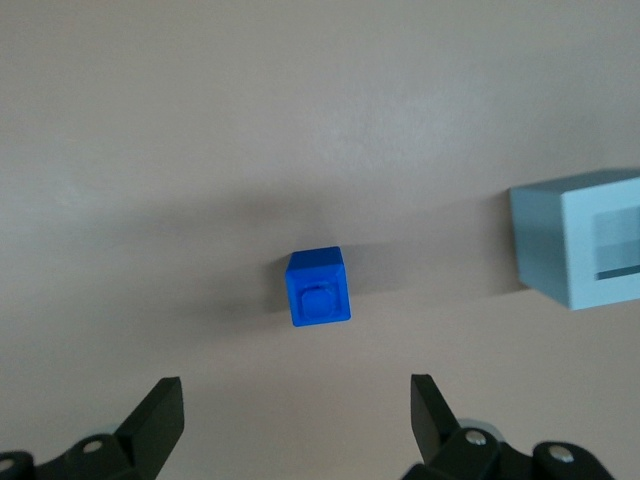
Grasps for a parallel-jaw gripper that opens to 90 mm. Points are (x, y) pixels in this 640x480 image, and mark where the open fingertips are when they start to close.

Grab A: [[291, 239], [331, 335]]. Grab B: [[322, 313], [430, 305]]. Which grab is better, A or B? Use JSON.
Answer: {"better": "A", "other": "finger_hits_object"}

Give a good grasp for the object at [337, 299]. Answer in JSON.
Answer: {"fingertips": [[276, 292], [360, 283]]}

